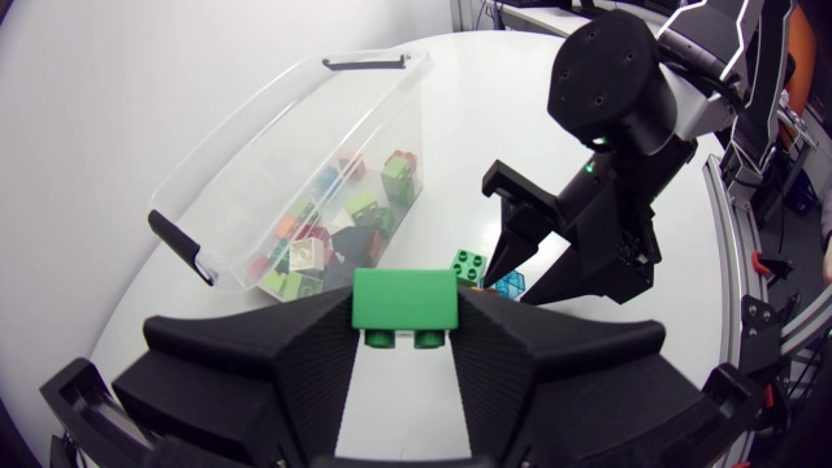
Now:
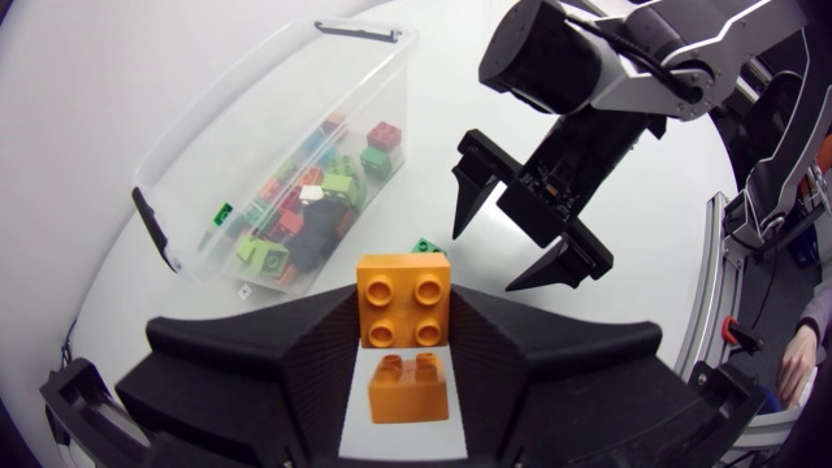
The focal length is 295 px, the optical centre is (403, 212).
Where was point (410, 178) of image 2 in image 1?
[431, 203]
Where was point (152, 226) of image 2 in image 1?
[178, 240]
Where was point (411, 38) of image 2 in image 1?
[421, 58]
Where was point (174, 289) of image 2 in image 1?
hidden
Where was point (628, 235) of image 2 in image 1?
hidden
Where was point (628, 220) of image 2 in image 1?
hidden
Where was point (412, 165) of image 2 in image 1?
[431, 191]
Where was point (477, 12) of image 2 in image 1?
[457, 54]
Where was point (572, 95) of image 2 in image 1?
moved
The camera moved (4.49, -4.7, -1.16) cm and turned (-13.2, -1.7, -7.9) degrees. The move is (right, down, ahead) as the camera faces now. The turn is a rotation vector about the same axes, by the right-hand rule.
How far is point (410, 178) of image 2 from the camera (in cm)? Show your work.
In image 1: (431, 203)
Lens distortion: small
Corrected for the turn = (431, 203) rotated by (13.2, 1.7, 7.9) degrees = (447, 138)
Shift in y = 138 - 178 = -40 px
Pixels from centre = 138 - 212 = -74 px
Depth = (focal length · move down - pixels from centre · move ahead) / shift = (295 · (-4.7) - (-74) · (-1.16)) / (-40) = (-1386.5 - 85.84) / (-40) = -1472.34 / (-40) = 36.8 cm
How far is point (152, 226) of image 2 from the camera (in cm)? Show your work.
In image 1: (178, 240)
Lens distortion: too large to triangulate
Depth by eye ≈ 16.0 cm
